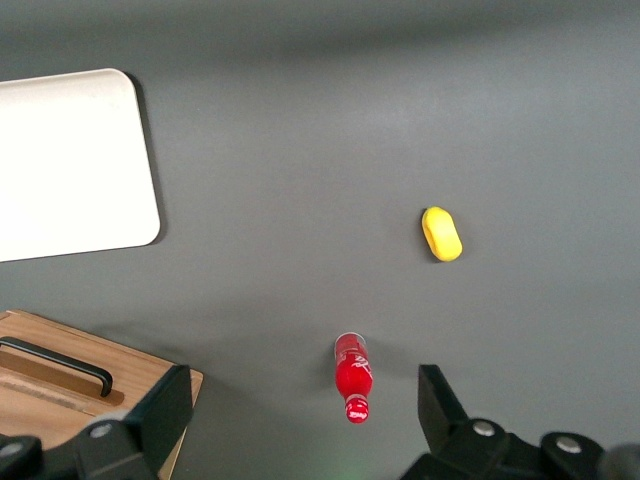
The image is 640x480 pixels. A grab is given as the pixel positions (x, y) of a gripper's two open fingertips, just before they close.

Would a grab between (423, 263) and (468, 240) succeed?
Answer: Yes

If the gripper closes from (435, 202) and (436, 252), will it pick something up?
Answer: No

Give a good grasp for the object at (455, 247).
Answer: [[419, 240], [456, 226]]

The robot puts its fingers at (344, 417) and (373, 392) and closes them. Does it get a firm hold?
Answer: Yes

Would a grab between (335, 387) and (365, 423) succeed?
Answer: Yes

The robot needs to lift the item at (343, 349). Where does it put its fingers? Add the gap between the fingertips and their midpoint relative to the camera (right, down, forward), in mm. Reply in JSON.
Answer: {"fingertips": [[331, 397], [380, 407]], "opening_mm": 65, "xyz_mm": [40, 207, 492]}

